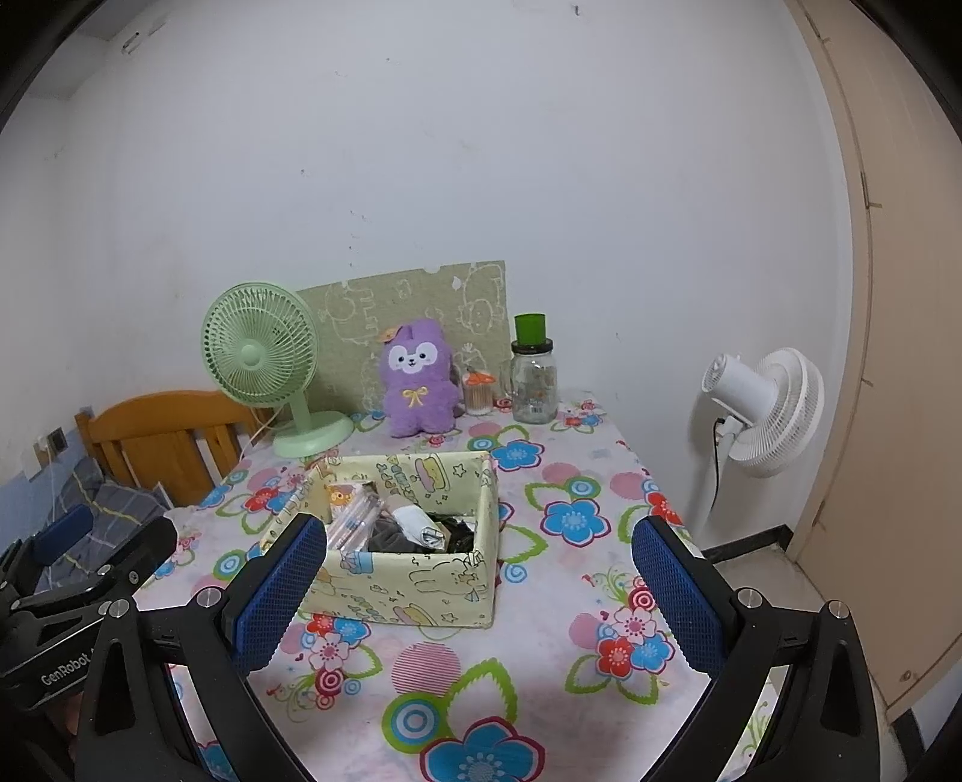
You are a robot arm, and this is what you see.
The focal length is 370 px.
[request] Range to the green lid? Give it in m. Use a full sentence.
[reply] From the viewpoint of this photo, the green lid is 0.591 metres away.
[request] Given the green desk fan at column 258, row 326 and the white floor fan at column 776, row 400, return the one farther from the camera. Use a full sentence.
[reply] In this photo, of the green desk fan at column 258, row 326 and the white floor fan at column 776, row 400, the more distant one is the white floor fan.
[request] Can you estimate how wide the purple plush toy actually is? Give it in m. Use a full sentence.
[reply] For the purple plush toy, the width is 0.128 metres.
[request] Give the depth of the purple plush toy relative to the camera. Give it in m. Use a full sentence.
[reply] The distance from the camera to the purple plush toy is 0.637 metres.
